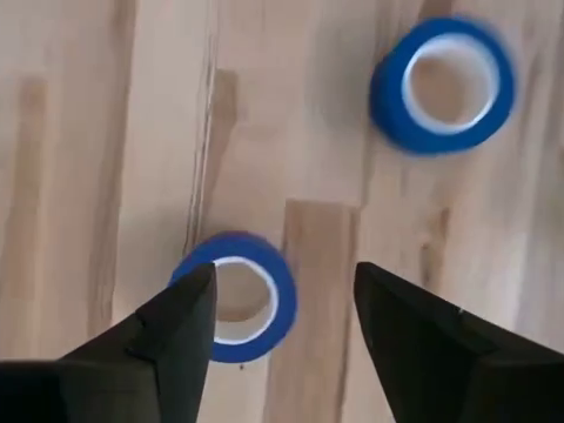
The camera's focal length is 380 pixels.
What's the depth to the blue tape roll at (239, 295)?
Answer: 20.9 cm
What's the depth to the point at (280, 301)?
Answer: 18.7 cm
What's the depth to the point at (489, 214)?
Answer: 21.8 cm
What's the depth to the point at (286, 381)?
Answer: 22.5 cm
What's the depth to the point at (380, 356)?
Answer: 9.1 cm
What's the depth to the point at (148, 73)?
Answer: 19.7 cm
